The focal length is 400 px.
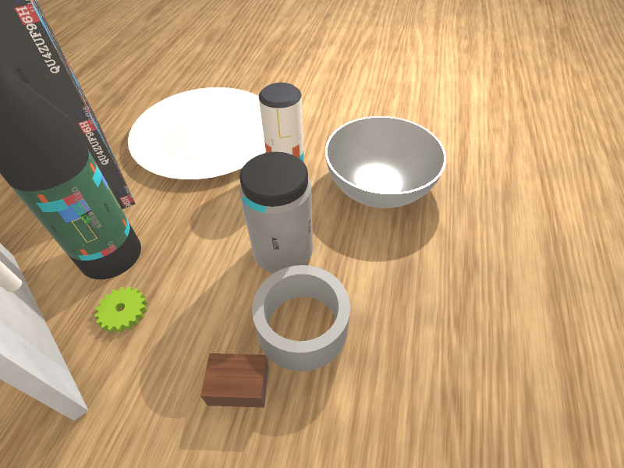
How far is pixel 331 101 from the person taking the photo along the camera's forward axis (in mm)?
718

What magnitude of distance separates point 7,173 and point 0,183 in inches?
12.19

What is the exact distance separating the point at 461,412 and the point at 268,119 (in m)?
0.388

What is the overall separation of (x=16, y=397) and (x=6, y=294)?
0.107 meters

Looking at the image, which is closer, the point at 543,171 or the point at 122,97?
the point at 543,171

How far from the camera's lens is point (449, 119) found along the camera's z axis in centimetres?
67.8

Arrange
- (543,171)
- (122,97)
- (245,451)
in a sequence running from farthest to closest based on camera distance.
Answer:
1. (122,97)
2. (543,171)
3. (245,451)

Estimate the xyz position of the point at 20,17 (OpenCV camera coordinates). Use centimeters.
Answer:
(-26.3, -19.6, 36.3)

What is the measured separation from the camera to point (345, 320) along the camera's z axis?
0.395 metres

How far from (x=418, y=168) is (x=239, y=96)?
0.343 m

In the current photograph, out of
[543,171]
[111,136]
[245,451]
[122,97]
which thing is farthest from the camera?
[122,97]

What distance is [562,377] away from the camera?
404mm

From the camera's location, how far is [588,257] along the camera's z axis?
496 mm

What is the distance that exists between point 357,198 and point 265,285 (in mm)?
171

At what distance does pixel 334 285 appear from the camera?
42.1cm

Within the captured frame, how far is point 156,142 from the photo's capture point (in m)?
0.639

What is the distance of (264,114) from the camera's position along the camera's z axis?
499 millimetres

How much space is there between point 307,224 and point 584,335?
0.321 m

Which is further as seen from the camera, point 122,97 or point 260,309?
point 122,97

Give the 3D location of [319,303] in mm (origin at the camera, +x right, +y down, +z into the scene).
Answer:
(9, 80, 461)

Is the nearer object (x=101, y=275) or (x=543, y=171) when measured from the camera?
(x=101, y=275)

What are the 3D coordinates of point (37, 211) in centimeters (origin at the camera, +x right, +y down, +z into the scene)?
(-26.9, -2.2, 39.4)

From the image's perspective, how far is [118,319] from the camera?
0.442 meters
